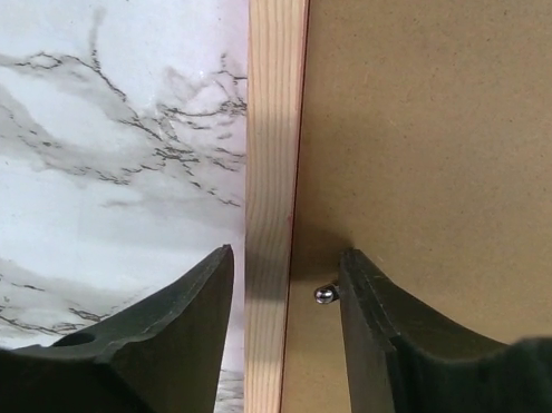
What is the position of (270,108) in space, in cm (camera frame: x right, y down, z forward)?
(-0.1, -2.8, 12.5)

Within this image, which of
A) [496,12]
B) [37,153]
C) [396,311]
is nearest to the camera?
[396,311]

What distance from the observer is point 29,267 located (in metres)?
0.19

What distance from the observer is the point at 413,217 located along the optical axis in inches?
5.75

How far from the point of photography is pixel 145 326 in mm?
87

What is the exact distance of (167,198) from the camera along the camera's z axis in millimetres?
163

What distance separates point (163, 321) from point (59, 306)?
136mm

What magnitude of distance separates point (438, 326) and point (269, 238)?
0.245ft

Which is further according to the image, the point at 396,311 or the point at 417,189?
the point at 417,189

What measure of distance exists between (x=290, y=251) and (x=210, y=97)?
5.8 cm

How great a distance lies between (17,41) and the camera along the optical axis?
14.3 cm

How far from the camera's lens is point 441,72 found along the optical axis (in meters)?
0.12

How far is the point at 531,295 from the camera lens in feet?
0.51

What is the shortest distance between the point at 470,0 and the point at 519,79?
1.07 inches

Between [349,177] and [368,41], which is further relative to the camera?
[349,177]

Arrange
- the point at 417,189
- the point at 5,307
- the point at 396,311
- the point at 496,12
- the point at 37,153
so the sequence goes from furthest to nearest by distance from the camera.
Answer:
the point at 5,307 > the point at 37,153 > the point at 417,189 > the point at 496,12 > the point at 396,311

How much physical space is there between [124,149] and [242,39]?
0.06m

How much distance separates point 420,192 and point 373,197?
0.02 meters

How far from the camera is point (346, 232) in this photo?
151mm

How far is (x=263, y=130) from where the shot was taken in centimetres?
12.7

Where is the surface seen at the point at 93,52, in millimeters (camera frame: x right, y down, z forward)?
(-57, -48, 141)

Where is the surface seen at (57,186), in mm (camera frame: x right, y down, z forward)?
(-80, -7, 167)

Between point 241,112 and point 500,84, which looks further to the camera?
point 241,112
